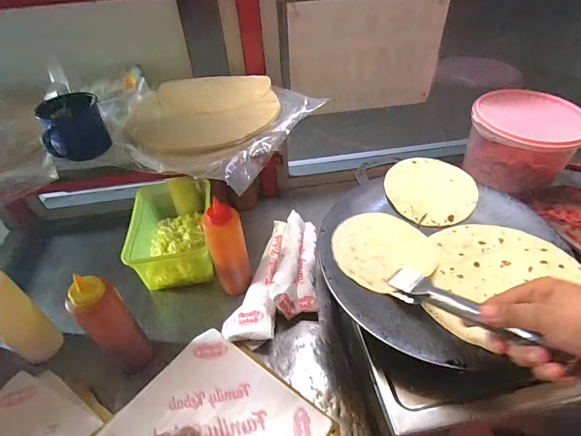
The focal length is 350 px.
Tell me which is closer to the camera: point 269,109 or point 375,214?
point 269,109

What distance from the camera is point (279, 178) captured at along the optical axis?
2.788 ft

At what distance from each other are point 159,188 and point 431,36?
2.025 ft

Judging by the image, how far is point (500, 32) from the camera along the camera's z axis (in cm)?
97.8

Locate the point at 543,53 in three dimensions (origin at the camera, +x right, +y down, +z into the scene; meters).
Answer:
(0.666, -0.434, 0.928)

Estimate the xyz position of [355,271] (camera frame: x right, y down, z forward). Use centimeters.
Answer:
(8.8, 7.3, 47.8)

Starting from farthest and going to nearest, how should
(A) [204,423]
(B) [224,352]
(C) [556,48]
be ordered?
1. (C) [556,48]
2. (B) [224,352]
3. (A) [204,423]

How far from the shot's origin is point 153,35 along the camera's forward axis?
0.661 m

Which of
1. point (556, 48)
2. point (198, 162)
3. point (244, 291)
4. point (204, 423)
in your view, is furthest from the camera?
point (556, 48)

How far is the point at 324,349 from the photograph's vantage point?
0.581 meters

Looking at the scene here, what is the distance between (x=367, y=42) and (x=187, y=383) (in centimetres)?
66.4

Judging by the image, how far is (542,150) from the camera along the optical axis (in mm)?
637

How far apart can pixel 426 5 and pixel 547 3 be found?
466mm

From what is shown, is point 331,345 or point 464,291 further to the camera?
point 331,345

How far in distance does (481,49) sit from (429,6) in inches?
21.35

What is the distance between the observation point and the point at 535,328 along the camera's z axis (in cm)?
30.8

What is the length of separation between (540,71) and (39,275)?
1.312m

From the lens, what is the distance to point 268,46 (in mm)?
632

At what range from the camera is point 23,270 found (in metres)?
0.696

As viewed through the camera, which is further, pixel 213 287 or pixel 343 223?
pixel 213 287

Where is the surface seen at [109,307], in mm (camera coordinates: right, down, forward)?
(-249, 123, 482)

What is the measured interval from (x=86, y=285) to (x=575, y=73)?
116.6 centimetres

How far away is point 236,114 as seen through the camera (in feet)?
1.637
